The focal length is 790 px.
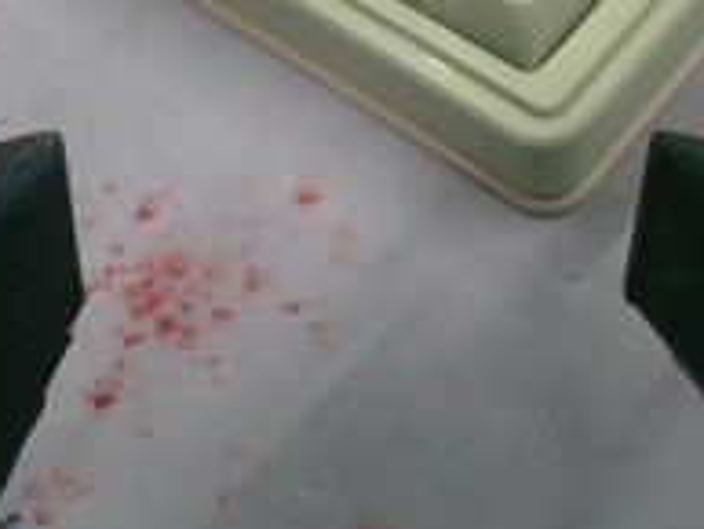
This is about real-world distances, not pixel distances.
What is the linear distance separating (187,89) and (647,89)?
0.088m

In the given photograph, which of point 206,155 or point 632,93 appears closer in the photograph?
point 632,93

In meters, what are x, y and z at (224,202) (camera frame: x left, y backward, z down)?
(0.024, -0.147, -0.012)

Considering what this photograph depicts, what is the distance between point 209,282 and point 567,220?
6.2 cm

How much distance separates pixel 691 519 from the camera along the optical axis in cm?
10.9

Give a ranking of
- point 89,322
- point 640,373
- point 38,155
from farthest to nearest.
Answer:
point 89,322
point 640,373
point 38,155

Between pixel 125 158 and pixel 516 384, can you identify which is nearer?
pixel 516 384

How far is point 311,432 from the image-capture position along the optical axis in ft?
0.412

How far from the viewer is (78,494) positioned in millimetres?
131

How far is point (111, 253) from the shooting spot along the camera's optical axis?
149 mm

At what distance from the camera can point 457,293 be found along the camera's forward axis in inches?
5.07

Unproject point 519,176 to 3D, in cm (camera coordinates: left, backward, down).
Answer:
(-2.6, -12.3, -1.4)

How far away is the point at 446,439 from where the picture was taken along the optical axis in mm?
120

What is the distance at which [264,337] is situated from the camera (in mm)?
134

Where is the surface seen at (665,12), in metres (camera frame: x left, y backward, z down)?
(-0.046, -0.116, -0.037)

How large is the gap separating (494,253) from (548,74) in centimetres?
3.0

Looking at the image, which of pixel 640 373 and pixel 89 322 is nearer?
pixel 640 373

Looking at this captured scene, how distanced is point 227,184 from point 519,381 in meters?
0.065

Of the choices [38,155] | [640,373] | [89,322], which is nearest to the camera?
[38,155]

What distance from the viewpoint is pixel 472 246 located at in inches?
5.18

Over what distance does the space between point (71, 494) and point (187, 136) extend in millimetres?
70

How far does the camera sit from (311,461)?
0.124m

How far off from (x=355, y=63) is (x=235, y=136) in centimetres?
3.1
